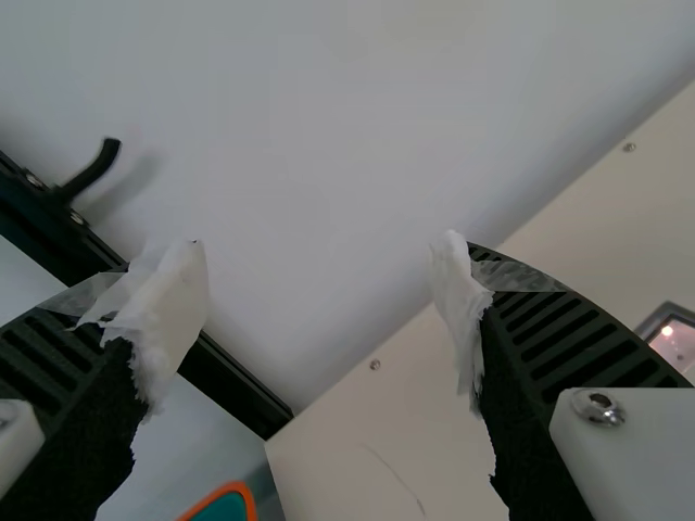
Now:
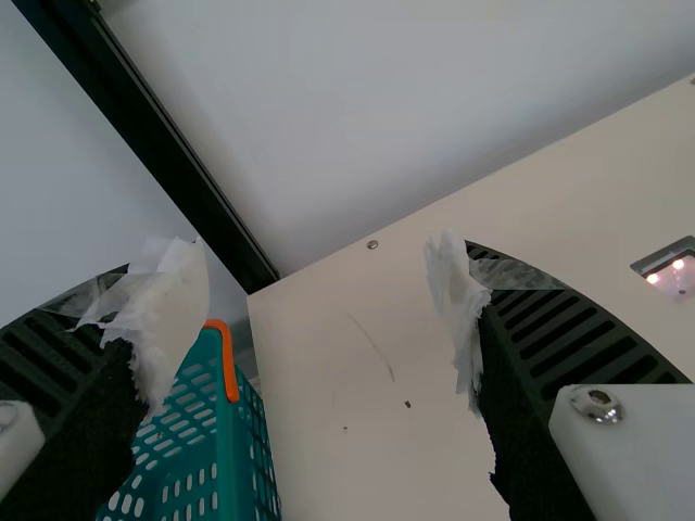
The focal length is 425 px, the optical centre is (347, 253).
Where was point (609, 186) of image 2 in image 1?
[581, 261]
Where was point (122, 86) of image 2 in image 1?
hidden
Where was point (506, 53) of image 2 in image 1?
[453, 163]
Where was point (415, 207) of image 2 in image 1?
[408, 314]
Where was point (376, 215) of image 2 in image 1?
[373, 330]
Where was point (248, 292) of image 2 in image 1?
[264, 438]
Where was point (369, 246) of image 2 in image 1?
[373, 367]
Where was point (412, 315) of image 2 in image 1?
[428, 435]
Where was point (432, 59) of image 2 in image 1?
[388, 184]
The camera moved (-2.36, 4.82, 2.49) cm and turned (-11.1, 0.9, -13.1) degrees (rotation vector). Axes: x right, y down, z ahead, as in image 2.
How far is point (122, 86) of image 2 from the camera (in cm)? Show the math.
Same point in image 1: hidden, so can't triangulate
Estimated depth: about 38.5 cm
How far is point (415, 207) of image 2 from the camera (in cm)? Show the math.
Same point in image 1: (408, 314)
Lens distortion: small
With the camera's turn undone = (408, 314) rotated by (11.1, -0.9, 13.1) degrees = (395, 243)
Disparity in y = 243 - 207 = 36 px
Pixels from centre = 243 - 253 = -10 px
Depth = (focal length * move down - pixels from centre * move ahead) / disparity = (425 * 4.82 - (-10) * 2.49) / 36 = (2048.5 - (-24.9)) / 36 = 2073.4 / 36 = 57.6 cm
